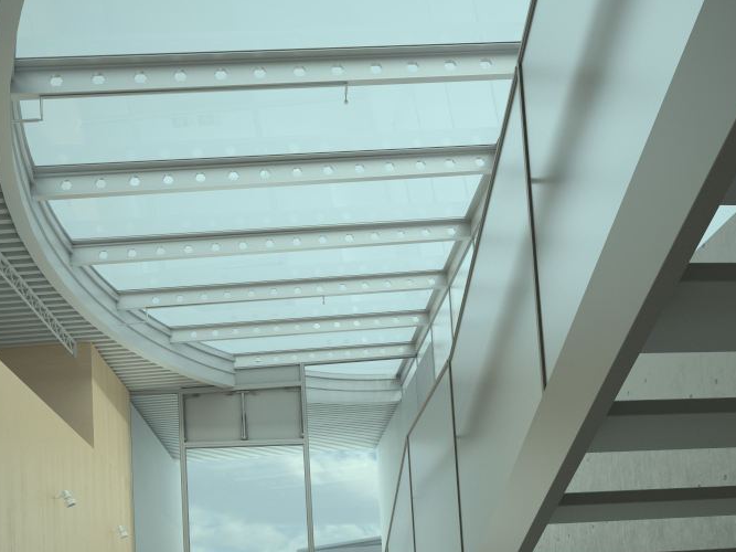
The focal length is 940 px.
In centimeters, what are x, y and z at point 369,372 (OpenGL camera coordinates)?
(0, -160, -1609)

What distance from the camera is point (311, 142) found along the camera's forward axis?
30.9 ft

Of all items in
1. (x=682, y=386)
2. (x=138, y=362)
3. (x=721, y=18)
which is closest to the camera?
(x=721, y=18)

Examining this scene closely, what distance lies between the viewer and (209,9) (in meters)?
7.46

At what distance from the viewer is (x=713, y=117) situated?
1.58 meters

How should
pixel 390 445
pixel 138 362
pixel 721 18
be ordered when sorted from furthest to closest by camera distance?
pixel 390 445 → pixel 138 362 → pixel 721 18

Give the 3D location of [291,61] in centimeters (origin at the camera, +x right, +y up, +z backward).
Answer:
(-57, 159, -811)

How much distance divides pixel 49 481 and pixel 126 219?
286cm

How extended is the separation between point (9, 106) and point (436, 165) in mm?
4038

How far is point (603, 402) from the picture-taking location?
6.93ft

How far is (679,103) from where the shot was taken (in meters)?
1.72

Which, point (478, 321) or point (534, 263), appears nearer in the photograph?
point (534, 263)

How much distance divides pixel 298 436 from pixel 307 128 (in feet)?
24.8

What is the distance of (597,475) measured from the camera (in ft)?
21.9

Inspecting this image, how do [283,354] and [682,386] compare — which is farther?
[283,354]

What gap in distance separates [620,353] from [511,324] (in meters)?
1.02

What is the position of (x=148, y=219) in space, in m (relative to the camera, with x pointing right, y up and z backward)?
(-2.30, 0.54, -10.65)

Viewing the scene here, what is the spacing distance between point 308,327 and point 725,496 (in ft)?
39.2

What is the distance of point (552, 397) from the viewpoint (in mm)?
2441

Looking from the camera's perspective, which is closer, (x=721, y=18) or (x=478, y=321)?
(x=721, y=18)

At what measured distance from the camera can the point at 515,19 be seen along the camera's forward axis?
26.1 ft

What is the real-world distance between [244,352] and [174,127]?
744 centimetres

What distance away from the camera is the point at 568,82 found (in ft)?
8.01
